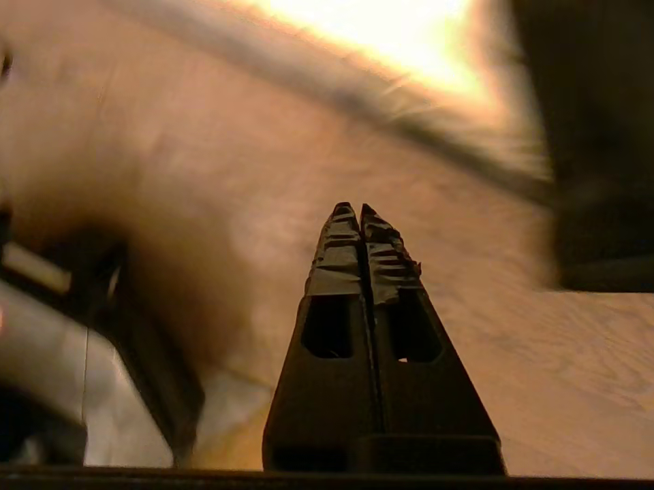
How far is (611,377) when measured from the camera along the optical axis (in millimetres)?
703

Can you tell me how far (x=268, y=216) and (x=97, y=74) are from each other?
314 millimetres

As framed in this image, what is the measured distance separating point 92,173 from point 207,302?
25.8 cm

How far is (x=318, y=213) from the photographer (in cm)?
64.4

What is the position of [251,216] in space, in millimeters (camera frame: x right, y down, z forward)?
(-113, -42, 651)

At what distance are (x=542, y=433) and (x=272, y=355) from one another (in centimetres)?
46.7

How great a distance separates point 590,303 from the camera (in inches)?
26.27

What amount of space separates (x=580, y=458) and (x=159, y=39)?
934mm

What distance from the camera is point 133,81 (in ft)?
2.004

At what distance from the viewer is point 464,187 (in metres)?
0.627

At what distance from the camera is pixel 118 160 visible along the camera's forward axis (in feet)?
2.090

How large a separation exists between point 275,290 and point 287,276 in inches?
1.14

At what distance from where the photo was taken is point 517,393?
0.712m

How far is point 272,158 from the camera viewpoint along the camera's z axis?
0.629 meters

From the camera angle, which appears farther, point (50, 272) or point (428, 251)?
point (428, 251)

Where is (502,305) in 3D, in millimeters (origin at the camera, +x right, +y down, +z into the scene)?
(267, 92, 673)

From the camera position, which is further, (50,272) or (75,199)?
(75,199)

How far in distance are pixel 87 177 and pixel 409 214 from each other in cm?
48.1

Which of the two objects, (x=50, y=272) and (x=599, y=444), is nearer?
(x=50, y=272)

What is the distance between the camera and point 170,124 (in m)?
0.623

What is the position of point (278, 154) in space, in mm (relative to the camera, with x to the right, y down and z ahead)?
(-70, -129, 628)
